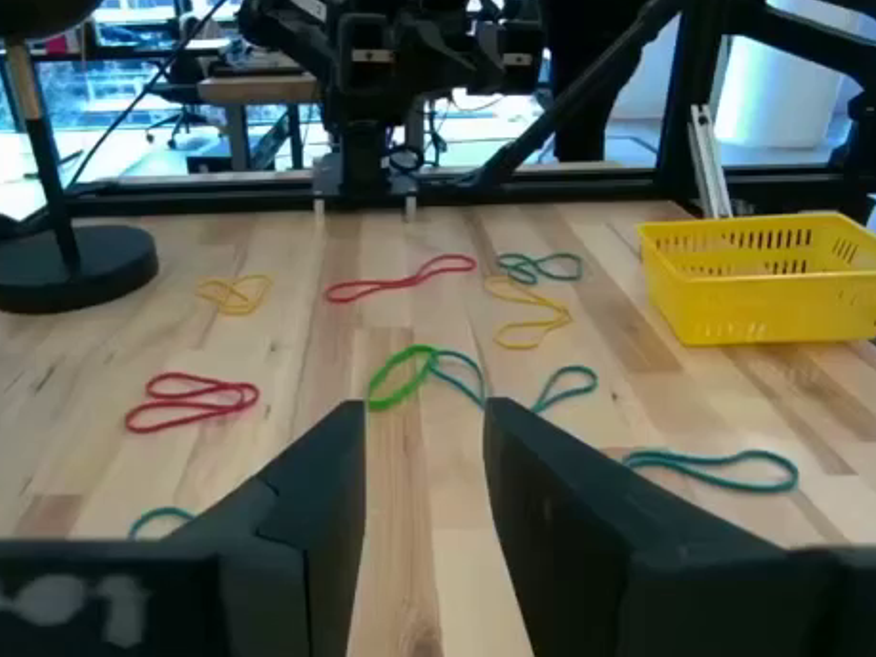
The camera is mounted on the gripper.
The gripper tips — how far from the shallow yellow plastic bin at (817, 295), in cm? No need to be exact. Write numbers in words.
forty centimetres
